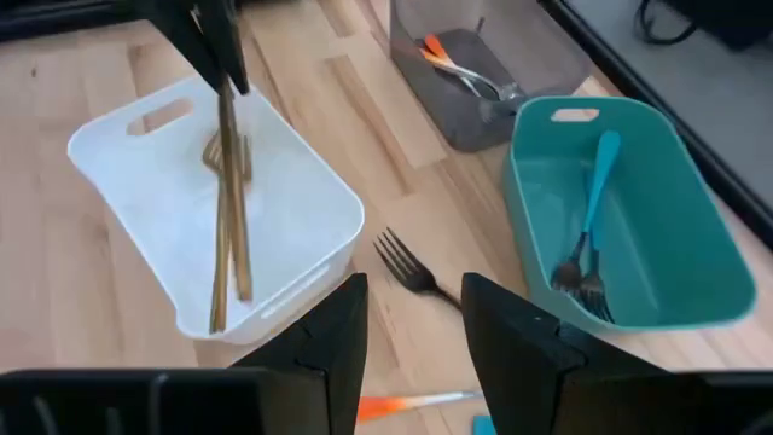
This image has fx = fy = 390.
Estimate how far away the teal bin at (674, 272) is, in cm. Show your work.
Real size ≈ 21.2 cm
Edge pixels: (593, 98), (651, 329)
Size in pixels = √((651 - 593)² + (329 - 98)²) = 238 px
Distance = focal length · real size / size in pixels = 390 · 21.2 / 238 = 34.7 cm
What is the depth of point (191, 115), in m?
0.340
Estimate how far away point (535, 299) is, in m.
0.324
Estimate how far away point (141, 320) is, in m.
0.300
